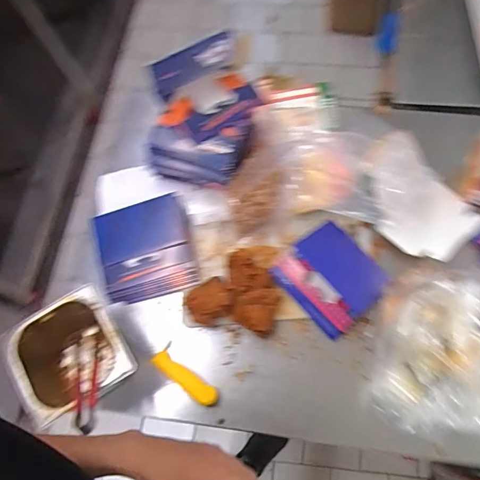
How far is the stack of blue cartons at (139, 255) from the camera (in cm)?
77.2
